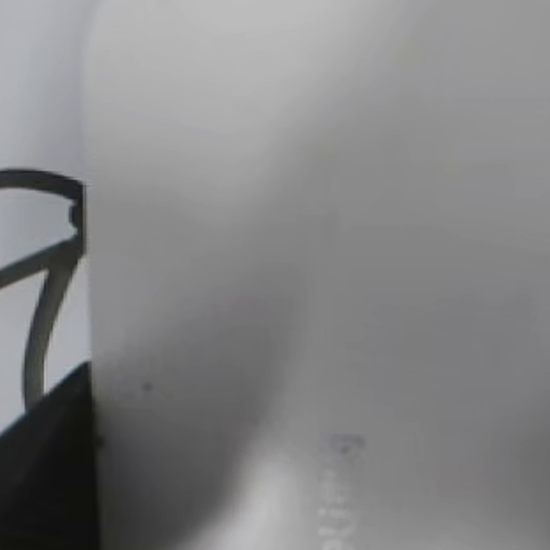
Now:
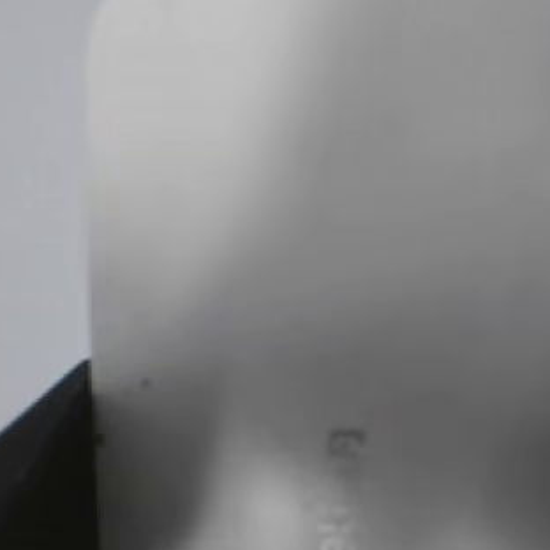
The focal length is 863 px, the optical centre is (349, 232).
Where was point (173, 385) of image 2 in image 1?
moved
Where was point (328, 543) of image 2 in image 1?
moved
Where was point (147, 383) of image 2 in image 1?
moved
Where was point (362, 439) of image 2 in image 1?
moved
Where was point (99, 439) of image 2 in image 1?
on the gripper
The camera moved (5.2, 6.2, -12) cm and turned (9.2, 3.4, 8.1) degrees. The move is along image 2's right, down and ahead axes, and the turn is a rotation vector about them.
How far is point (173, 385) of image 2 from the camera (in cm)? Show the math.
Same point in image 1: it moved, so can't triangulate
Depth by eye: about 10.0 cm
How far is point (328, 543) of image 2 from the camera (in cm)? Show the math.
Same point in image 1: it moved, so can't triangulate
Depth by eye: about 10.3 cm
